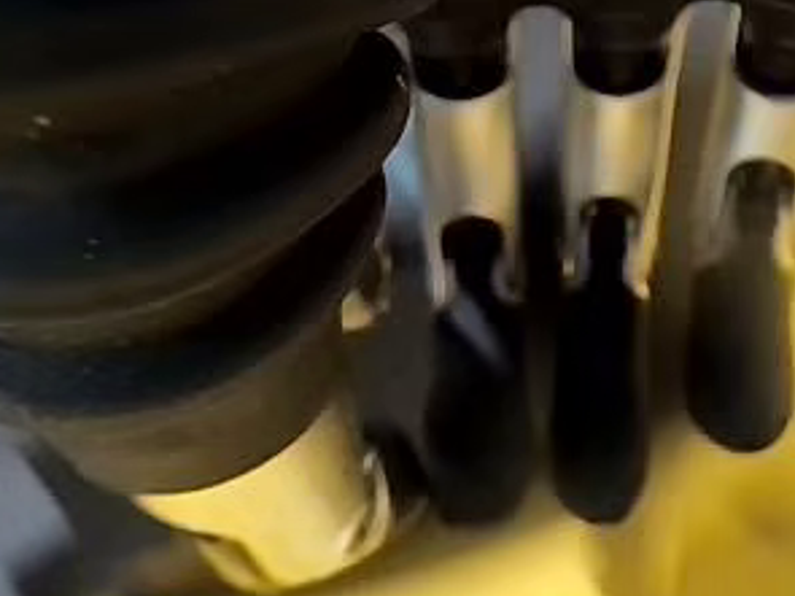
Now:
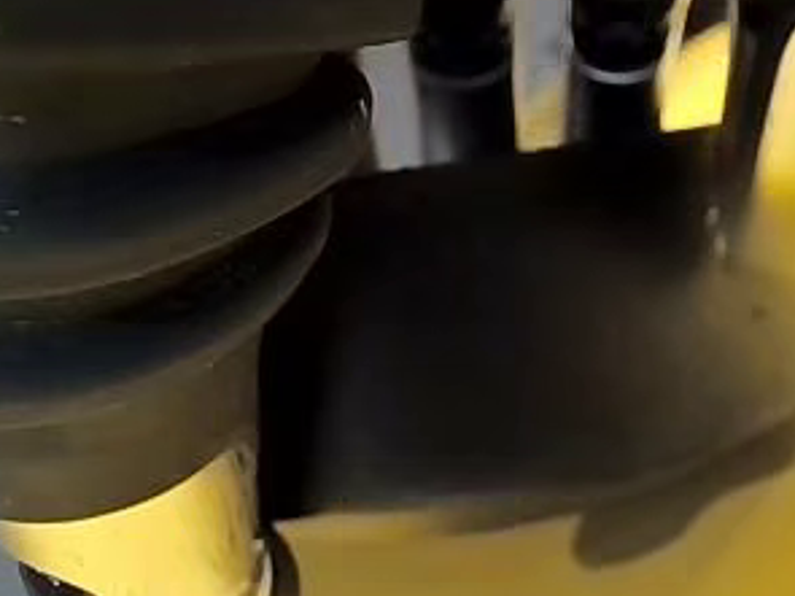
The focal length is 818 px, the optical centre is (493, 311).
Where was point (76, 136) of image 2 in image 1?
on the gripper
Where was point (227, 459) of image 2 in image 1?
on the gripper
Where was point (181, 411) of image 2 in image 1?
on the gripper
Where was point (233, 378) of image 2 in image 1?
on the gripper
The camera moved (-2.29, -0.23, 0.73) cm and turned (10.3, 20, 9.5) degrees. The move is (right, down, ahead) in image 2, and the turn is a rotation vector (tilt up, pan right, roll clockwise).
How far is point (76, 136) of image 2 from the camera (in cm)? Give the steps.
Match in image 1: it moves with the camera, so can't triangulate
Depth: about 5.1 cm
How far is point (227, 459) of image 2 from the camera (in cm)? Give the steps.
Match in image 1: it moves with the camera, so can't triangulate
Depth: about 7.9 cm
